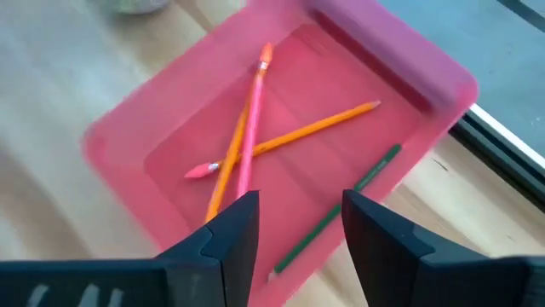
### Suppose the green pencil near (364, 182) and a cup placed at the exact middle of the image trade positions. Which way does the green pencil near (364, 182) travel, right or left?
Left

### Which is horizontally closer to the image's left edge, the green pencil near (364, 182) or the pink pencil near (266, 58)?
The pink pencil

